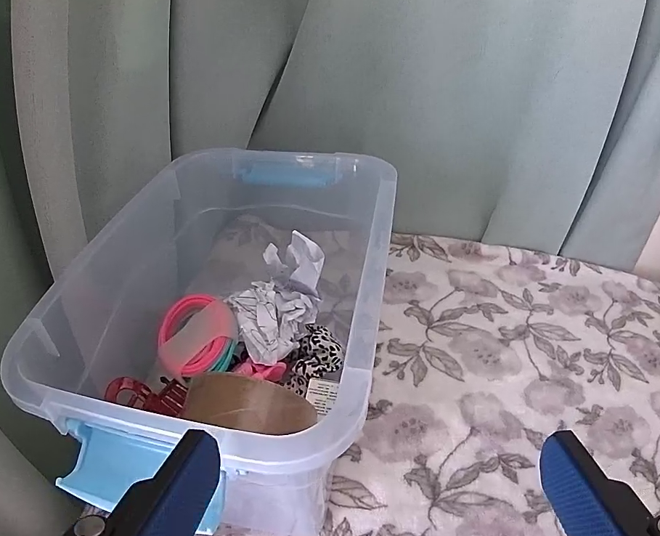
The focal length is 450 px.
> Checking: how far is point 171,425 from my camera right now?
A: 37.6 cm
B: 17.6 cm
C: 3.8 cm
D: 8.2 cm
B
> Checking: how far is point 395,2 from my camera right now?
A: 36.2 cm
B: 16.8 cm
A
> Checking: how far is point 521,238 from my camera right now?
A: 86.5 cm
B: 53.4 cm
B
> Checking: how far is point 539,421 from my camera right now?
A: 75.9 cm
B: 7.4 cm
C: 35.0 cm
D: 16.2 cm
C
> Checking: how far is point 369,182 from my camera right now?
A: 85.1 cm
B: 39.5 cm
B
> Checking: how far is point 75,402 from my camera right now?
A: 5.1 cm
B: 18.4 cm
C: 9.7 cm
B
